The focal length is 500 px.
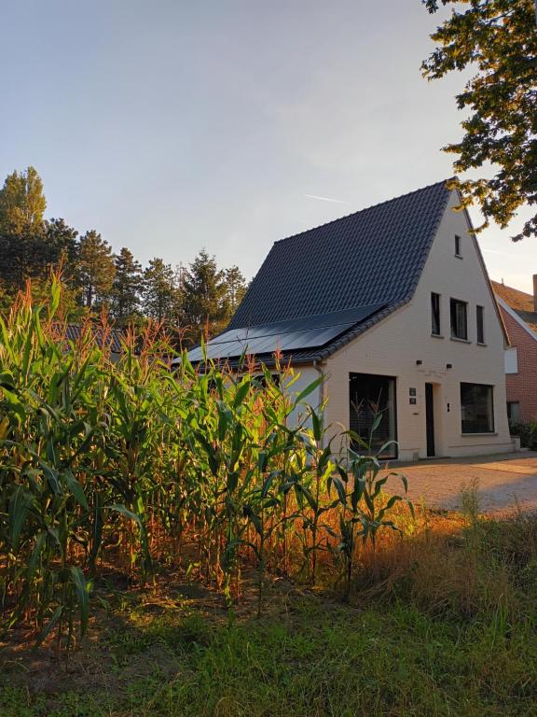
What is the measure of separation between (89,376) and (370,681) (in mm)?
2019

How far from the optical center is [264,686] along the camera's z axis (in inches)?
85.5

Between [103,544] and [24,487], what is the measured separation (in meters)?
1.18

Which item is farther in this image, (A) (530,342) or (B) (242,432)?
(A) (530,342)

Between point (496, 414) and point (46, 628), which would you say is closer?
point (46, 628)

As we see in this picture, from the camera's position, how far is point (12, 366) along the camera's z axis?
256 centimetres

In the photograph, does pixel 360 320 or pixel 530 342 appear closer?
pixel 360 320

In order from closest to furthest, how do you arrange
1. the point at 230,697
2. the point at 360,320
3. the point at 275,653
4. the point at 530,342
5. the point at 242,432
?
1. the point at 230,697
2. the point at 275,653
3. the point at 242,432
4. the point at 360,320
5. the point at 530,342

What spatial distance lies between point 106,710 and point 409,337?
13430 mm

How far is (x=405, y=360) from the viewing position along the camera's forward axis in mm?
14227

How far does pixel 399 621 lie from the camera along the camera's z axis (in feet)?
9.61

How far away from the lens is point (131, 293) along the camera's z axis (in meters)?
42.2

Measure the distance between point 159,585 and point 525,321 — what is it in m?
25.7

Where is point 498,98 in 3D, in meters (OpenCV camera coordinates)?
(3.76, -4.25, 8.16)

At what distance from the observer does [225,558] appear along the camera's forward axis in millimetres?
2875

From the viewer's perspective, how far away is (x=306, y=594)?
10.9ft

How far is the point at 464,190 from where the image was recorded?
930 centimetres

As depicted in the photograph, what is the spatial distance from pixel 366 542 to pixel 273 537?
0.75m

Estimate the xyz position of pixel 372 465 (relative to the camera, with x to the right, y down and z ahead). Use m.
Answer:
(0.69, 0.71, 3.31)

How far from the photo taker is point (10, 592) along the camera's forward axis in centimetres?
279

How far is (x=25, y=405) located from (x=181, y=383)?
147 centimetres

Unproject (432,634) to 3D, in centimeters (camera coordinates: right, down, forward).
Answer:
(92, 155, 280)

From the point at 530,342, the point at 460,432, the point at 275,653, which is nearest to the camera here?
the point at 275,653
